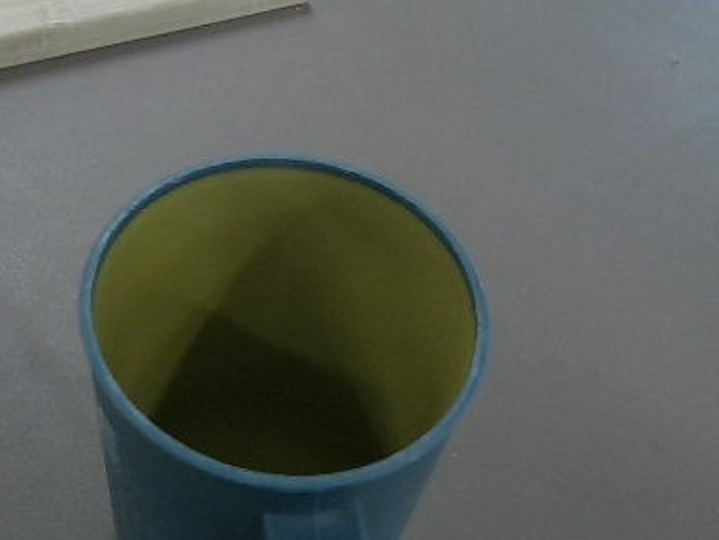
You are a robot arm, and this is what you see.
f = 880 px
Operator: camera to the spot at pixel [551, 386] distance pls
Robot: 13.1in, roughly.
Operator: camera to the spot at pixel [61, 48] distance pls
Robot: 14.3in, roughly.
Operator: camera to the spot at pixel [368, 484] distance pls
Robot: 6.0in, roughly.
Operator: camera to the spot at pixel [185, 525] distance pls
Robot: 6.6in, roughly.
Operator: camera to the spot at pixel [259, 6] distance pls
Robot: 17.0in, roughly.
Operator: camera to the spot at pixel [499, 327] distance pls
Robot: 13.6in, roughly.
